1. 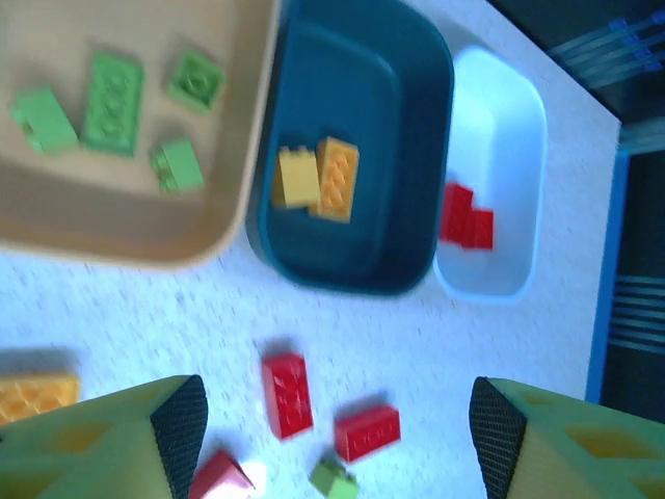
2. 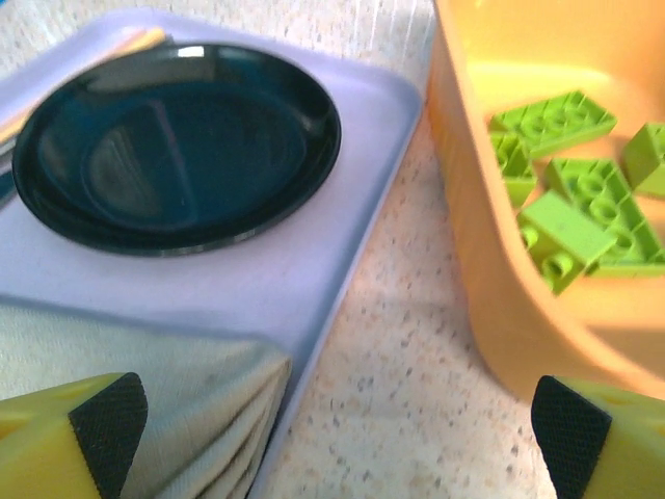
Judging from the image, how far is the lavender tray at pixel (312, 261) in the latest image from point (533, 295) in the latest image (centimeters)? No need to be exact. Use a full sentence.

From the lavender tray at pixel (312, 261) in the latest image to point (533, 295) in the latest image it is 10 cm.

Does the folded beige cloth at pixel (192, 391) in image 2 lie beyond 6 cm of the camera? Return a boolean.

True

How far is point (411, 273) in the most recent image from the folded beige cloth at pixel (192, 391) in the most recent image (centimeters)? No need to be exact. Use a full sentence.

A string stretched from point (411, 273) in the most recent image to the folded beige cloth at pixel (192, 391) in the most recent image would measure 10 cm.

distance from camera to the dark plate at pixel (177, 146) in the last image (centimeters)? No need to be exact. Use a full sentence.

The estimated depth of the dark plate at pixel (177, 146) in the last image from the camera is 20 cm.

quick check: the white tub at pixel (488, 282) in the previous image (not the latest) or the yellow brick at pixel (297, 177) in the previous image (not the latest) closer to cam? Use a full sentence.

Comparing the white tub at pixel (488, 282) in the previous image (not the latest) and the yellow brick at pixel (297, 177) in the previous image (not the latest), the smaller distance from the camera belongs to the yellow brick.

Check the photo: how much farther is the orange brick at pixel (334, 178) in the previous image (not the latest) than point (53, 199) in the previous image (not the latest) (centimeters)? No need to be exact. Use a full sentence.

From the camera, the orange brick at pixel (334, 178) in the previous image (not the latest) is more distant than point (53, 199) in the previous image (not the latest) by 9 cm.

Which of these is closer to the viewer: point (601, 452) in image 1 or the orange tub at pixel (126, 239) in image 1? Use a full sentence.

Between point (601, 452) in image 1 and the orange tub at pixel (126, 239) in image 1, the lens is nearest to point (601, 452) in image 1.

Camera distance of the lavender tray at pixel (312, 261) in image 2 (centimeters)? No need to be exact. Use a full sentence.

The lavender tray at pixel (312, 261) in image 2 lies at roughly 18 cm from the camera.

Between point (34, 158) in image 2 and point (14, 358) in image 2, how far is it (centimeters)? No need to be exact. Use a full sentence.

Measured point to point, point (14, 358) in image 2 and point (34, 158) in image 2 are 9 cm apart.

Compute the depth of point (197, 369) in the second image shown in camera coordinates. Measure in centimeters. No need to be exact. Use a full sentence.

From where the picture was taken, point (197, 369) in the second image shown is about 13 cm away.

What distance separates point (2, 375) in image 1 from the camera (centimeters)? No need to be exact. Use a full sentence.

Point (2, 375) in image 1 appears at a camera distance of 25 cm.

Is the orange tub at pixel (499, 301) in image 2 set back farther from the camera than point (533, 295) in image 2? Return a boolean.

True

